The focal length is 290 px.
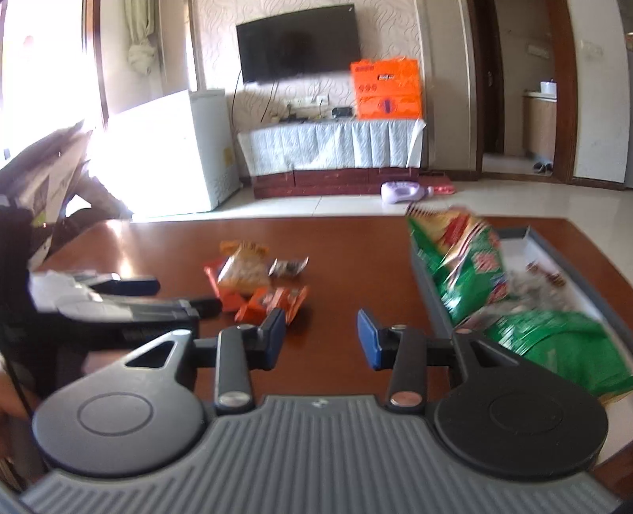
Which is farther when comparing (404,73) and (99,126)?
(99,126)

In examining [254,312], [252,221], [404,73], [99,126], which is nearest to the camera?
[254,312]

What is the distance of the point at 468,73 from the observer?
1.725 meters

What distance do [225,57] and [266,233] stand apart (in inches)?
90.81

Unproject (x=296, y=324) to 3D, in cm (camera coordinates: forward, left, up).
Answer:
(28.8, 2.6, -8.2)

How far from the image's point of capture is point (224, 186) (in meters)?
2.154

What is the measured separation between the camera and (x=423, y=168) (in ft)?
7.028

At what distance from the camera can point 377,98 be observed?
1.634 metres

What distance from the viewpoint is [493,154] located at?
115.84 inches

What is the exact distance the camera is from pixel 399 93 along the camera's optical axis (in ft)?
5.152

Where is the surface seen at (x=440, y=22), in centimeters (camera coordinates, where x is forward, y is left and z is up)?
(157.6, -86.9, 162.0)

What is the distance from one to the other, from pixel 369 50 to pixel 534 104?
7.064 ft

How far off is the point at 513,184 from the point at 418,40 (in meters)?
1.339

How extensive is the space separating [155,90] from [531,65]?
4251 millimetres

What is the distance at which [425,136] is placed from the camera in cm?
203.6

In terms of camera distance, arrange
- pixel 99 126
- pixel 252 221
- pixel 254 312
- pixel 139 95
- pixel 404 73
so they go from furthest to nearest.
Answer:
pixel 139 95, pixel 99 126, pixel 404 73, pixel 252 221, pixel 254 312

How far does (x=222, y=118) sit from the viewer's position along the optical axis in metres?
2.068

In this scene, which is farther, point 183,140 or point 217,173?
point 217,173

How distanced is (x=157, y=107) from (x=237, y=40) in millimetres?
851

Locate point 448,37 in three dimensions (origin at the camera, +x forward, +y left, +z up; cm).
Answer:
(162.0, -92.7, 151.2)

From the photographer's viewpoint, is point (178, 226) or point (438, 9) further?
point (438, 9)

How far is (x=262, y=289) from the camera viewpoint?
31.2cm

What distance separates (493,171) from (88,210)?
3030 mm
